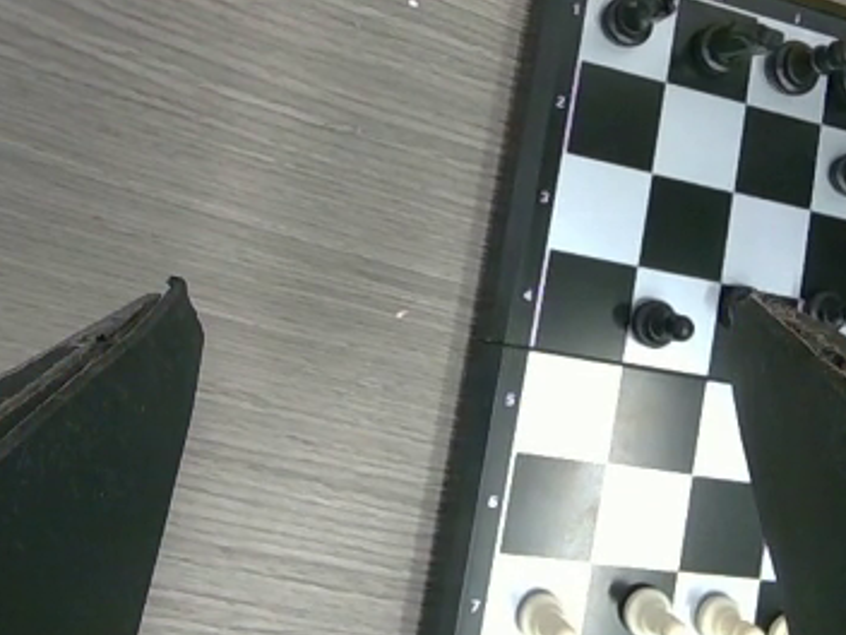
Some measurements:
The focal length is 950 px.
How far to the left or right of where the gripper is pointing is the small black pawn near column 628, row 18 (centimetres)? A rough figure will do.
The side offset from the fingertips to the small black pawn near column 628, row 18 works out to 5cm to the right.
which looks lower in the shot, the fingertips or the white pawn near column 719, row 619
The white pawn near column 719, row 619 is lower in the shot.
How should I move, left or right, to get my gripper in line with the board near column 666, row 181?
The board near column 666, row 181 lies to the gripper's right.
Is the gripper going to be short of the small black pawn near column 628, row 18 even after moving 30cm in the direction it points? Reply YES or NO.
NO
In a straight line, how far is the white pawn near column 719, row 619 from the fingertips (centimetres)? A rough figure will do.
The white pawn near column 719, row 619 is located 21cm from the end effector's fingertips.
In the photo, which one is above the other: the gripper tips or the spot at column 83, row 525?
The gripper tips appear above the spot at column 83, row 525 in the photo.
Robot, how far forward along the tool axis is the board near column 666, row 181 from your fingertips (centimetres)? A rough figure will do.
The gripper's remaining advance to be level with the board near column 666, row 181 is 12cm.
